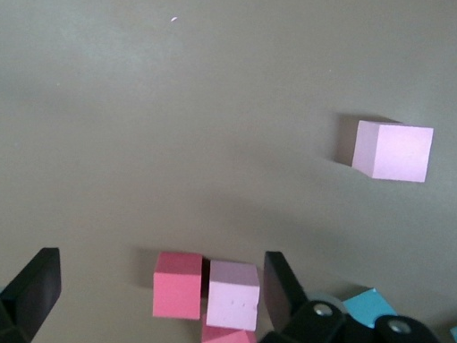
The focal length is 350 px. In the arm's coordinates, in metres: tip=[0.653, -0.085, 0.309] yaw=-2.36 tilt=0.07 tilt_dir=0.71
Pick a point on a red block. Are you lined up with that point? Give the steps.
Red block: at (214, 333)
Where the gripper would land: (194, 164)
Gap right in the picture ≈ 0.025 m
Gap up in the picture ≈ -0.216 m
Picture right, in the arm's axes = (cos(yaw), sin(yaw)) = (cos(-2.36), sin(-2.36)) = (-0.710, -0.704)
Picture up, in the arm's axes = (-sin(yaw), cos(yaw)) = (0.704, -0.710)
Move = gap right * picture right + gap up * picture up = 0.025 * (-0.710, -0.704) + (-0.216) * (0.704, -0.710) = (-0.170, 0.136) m
New position = tip + move = (0.653, -0.085) + (-0.170, 0.136) = (0.483, 0.051) m
Length of the move = sqrt((-0.170)^2 + 0.136^2) = 0.218 m
Lined up (within 0.02 m)? 0.218 >= 0.02, so no
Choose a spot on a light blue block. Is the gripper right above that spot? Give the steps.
Light blue block: at (369, 304)
Where the gripper would land: (194, 164)
Gap right in the picture ≈ 0.230 m
Gap up in the picture ≈ -0.183 m
Picture right, in the arm's axes = (cos(yaw), sin(yaw)) = (cos(-2.36), sin(-2.36)) = (-0.710, -0.704)
Picture up, in the arm's axes = (-sin(yaw), cos(yaw)) = (0.704, -0.710)
Move = gap right * picture right + gap up * picture up = 0.230 * (-0.710, -0.704) + (-0.183) * (0.704, -0.710) = (-0.292, -0.032) m
New position = tip + move = (0.653, -0.085) + (-0.292, -0.032) = (0.361, -0.117) m
Length of the move = sqrt((-0.292)^2 + (-0.032)^2) = 0.294 m
Lined up (within 0.02 m)? 0.294 >= 0.02, so no
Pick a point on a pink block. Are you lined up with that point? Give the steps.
Pink block: at (391, 150)
Where the gripper would land: (194, 164)
Gap right in the picture ≈ 0.229 m
Gap up in the picture ≈ 0.026 m
Picture right, in the arm's axes = (cos(yaw), sin(yaw)) = (cos(-2.36), sin(-2.36)) = (-0.710, -0.704)
Picture up, in the arm's axes = (-sin(yaw), cos(yaw)) = (0.704, -0.710)
Move = gap right * picture right + gap up * picture up = 0.229 * (-0.710, -0.704) + 0.026 * (0.704, -0.710) = (-0.144, -0.180) m
New position = tip + move = (0.653, -0.085) + (-0.144, -0.180) = (0.509, -0.265) m
Length of the move = sqrt((-0.144)^2 + (-0.180)^2) = 0.231 m
Lined up (within 0.02 m)? 0.231 >= 0.02, so no
